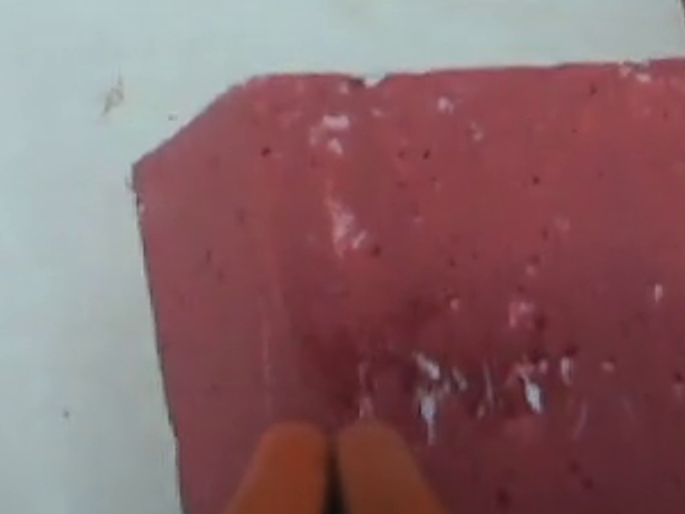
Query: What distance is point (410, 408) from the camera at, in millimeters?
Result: 134 millimeters.
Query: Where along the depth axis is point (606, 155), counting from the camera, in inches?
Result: 6 inches.
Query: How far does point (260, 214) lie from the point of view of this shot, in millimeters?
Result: 140 millimeters.
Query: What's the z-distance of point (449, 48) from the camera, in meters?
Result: 0.22 meters.
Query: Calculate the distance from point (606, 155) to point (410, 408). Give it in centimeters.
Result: 5 centimeters.
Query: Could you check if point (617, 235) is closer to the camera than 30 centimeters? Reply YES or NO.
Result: YES.
